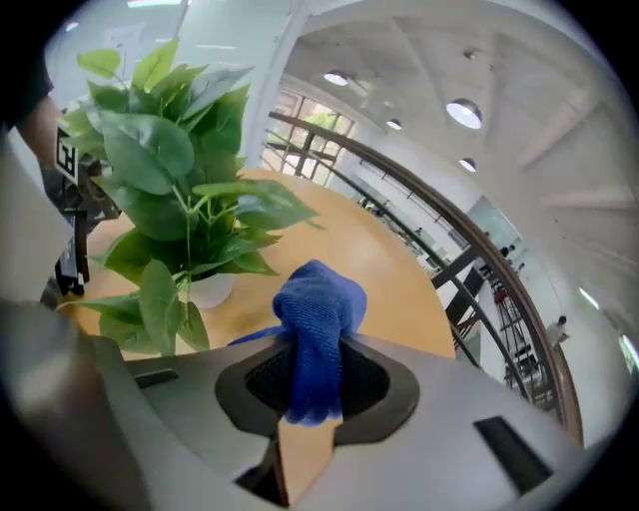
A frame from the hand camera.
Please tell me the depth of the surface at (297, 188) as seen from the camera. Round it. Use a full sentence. The range from the camera to the surface at (297, 188) is 0.56 m.
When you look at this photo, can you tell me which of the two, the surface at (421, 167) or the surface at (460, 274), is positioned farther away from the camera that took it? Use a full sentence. Comparing the surface at (460, 274) and the surface at (421, 167), the more distant object is the surface at (421, 167).
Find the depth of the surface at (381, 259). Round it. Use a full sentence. From where the picture was taken, the surface at (381, 259) is about 0.45 m away.
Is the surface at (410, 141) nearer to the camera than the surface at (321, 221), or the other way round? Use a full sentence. Between the surface at (321, 221) and the surface at (410, 141), the one that comes first in depth is the surface at (321, 221).
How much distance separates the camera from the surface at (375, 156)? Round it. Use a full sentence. From the viewpoint of this photo, the surface at (375, 156) is 0.72 m away.
